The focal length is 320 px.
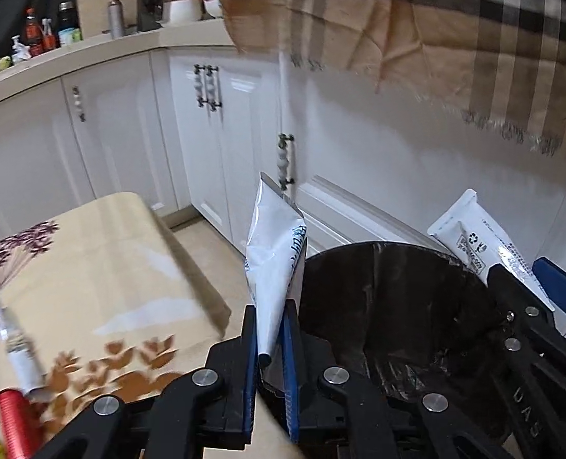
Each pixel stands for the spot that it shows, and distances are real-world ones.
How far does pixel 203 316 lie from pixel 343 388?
139 millimetres

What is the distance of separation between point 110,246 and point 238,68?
522mm

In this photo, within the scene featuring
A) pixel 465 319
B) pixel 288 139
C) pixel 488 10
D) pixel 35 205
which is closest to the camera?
pixel 488 10

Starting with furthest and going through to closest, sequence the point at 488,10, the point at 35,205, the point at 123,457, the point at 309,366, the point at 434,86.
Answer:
the point at 35,205 → the point at 434,86 → the point at 488,10 → the point at 309,366 → the point at 123,457

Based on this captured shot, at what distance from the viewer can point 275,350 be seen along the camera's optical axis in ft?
0.344

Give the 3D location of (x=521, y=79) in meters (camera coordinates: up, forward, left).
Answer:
(0.135, 0.204, -0.216)

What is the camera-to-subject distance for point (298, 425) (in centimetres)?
6.5

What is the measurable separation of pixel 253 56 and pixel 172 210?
0.807 m

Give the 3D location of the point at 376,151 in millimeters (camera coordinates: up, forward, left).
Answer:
(114, 443, -136)

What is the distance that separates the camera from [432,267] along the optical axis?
34.3 centimetres

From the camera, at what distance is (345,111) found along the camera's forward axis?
1.494 ft

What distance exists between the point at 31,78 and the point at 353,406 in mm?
1030

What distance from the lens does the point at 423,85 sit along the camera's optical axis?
0.284 metres

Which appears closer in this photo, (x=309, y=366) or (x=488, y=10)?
(x=309, y=366)

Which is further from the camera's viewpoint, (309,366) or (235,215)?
(235,215)

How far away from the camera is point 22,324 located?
177mm

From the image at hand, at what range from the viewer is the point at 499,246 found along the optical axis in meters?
0.152

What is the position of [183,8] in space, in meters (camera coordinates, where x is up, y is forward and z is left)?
(0.822, 0.932, 0.358)

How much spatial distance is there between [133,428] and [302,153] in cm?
55.7

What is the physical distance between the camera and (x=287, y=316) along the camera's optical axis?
0.110 m

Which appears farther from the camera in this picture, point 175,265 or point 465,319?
point 465,319

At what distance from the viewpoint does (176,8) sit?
925 mm

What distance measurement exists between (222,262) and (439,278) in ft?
2.866
